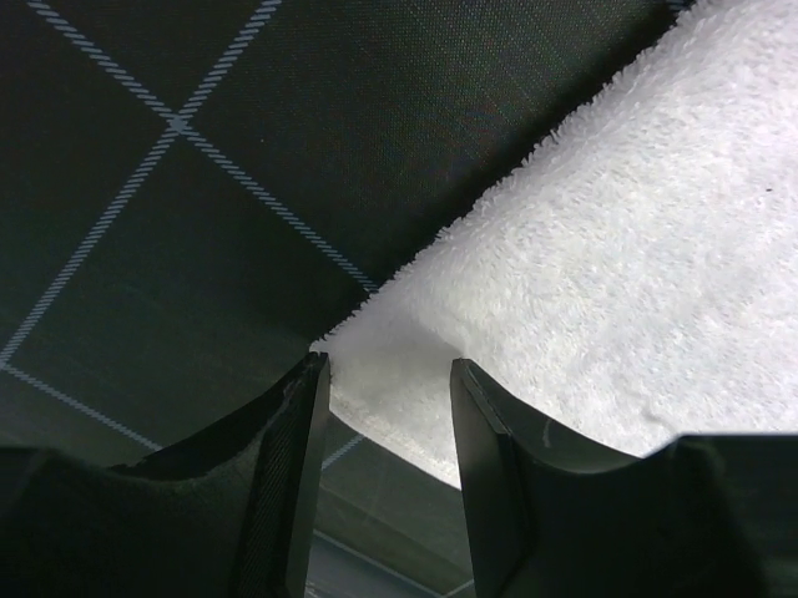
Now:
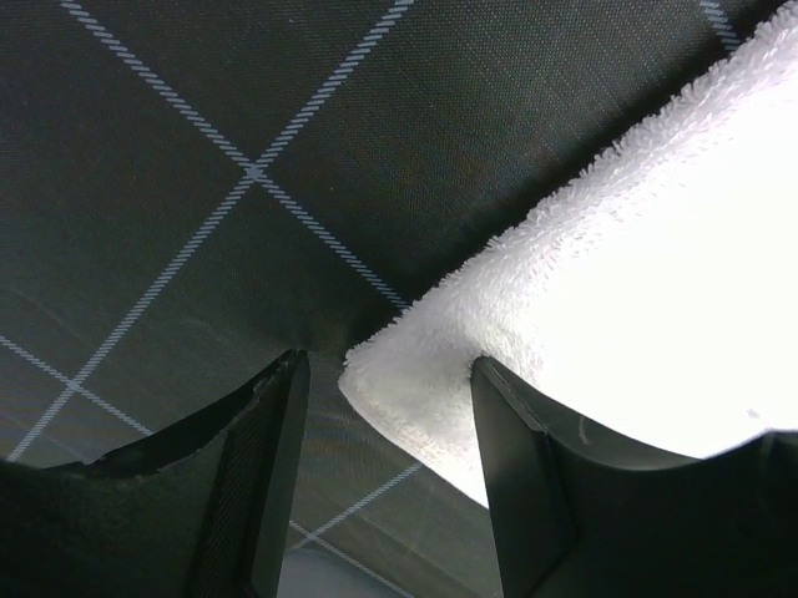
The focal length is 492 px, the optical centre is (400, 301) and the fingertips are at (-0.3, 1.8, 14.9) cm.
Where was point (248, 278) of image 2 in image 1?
[183, 241]
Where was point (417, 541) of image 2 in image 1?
[375, 505]
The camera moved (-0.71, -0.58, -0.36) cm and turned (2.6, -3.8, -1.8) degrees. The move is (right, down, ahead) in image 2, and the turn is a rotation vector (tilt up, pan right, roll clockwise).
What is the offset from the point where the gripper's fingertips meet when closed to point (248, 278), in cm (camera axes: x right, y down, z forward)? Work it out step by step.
In image 1: (183, 241)
Lens distortion: small, but the shift is too small to rely on once the turn is undone
Depth ~ 14.6 cm
Right of the camera = (x - centre x) * depth / focal length = (248 - 400) * 14.6 / 492 = -4.5 cm
Down from the camera = (y - centre y) * depth / focal length = (278 - 301) * 14.6 / 492 = -0.7 cm
From the fingertips = (right, down, depth) - fingertips = (-4.5, -0.7, 14.6) - (-0.3, 1.8, 14.9) = (-4.2, -2.5, -0.3) cm
Between the fingers? no
